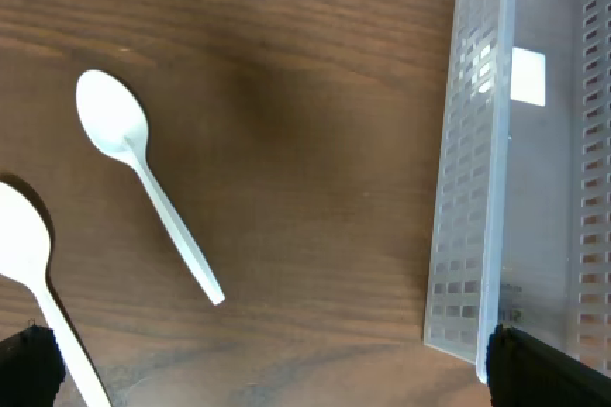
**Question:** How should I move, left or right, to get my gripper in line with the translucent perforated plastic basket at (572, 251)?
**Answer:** right

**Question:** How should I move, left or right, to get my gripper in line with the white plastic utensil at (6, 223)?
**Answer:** left

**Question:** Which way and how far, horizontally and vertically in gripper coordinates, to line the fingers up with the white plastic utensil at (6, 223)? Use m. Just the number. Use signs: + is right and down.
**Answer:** [-0.160, 0.068]

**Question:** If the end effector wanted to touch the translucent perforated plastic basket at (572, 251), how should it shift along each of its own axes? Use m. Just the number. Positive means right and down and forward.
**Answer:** [0.218, 0.110, 0.203]

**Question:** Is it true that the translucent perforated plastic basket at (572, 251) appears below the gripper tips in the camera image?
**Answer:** no

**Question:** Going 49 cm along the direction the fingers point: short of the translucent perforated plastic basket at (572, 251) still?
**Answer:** no

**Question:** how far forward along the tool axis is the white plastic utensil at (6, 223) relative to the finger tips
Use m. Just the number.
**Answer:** 0.170

